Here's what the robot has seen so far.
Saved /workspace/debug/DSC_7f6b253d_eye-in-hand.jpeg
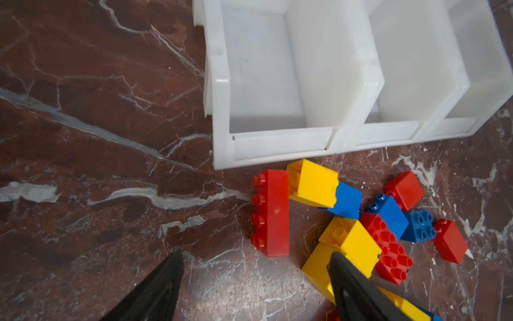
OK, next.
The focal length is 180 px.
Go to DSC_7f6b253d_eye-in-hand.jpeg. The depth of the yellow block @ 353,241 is 16.4 cm.
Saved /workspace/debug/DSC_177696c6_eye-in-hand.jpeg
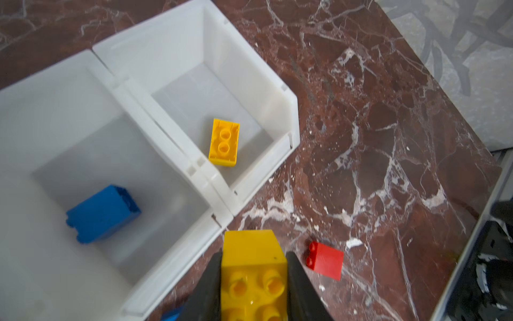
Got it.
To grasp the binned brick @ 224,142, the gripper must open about 3.2 cm.
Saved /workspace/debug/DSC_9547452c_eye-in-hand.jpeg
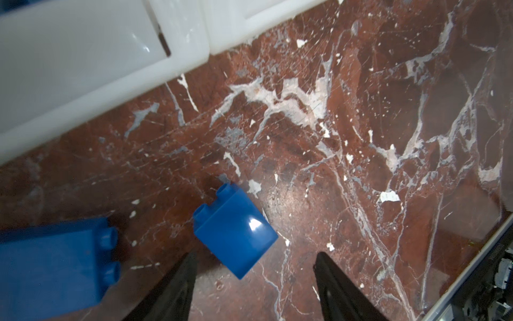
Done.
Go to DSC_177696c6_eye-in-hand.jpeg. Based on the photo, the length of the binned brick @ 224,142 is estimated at 5.1 cm.
